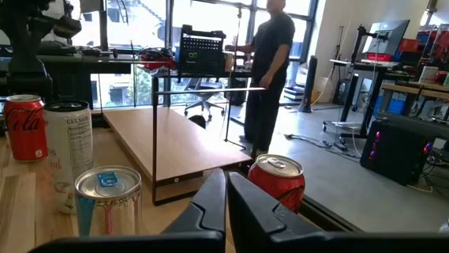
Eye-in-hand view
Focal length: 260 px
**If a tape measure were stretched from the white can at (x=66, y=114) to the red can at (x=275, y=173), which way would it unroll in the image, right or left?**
right

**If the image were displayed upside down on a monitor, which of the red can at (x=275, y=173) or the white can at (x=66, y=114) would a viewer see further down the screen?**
the white can

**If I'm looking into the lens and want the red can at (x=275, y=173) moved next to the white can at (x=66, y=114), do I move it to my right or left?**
right

